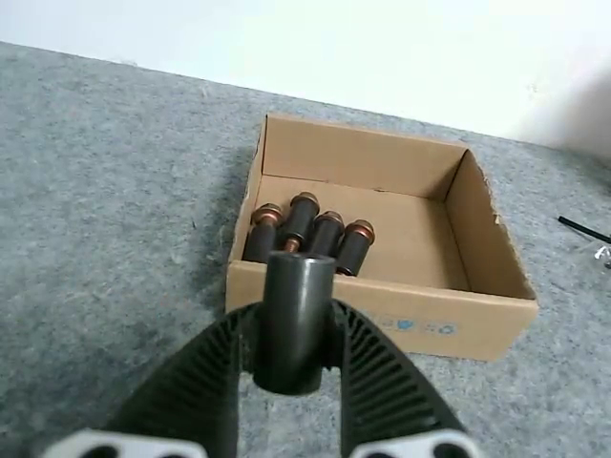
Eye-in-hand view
What's the camera's distance to the surface at (129, 144), in centimeters? Roughly is fine. Tell me briefly.
Depth: 33 cm.

From where this photo was taken, how far away is the cardboard box near (382, 310), in centimeters? Roughly is fine. Tell me briefly.
21 cm or so.

If you measured straight from the cardboard box near (382, 310) to the surface at (175, 423) with a ruler, what would you get, in centimeters? Roughly is fine. Tell me briefly.
Approximately 14 cm.

Calculate the distance from the surface at (129, 144) to the upright sleeve near (294, 286). [centimeters] Roughly is fine. Answer in a sentence.
It comes to 27 cm.

Along the optical axis, what's the offset from the surface at (504, 433) to the surface at (63, 230), in centimeters? Roughly is fine. Tell me briefly.
Just about 5 cm.

I want to know how far the surface at (469, 156) is from the surface at (504, 433). [centimeters] Roughly is fine. Tell me briefly.
Close to 19 cm.

So how far is the surface at (229, 75) from the surface at (410, 22), in centimeters? Roughly is fine. Tell me briefly.
Roughly 18 cm in a straight line.

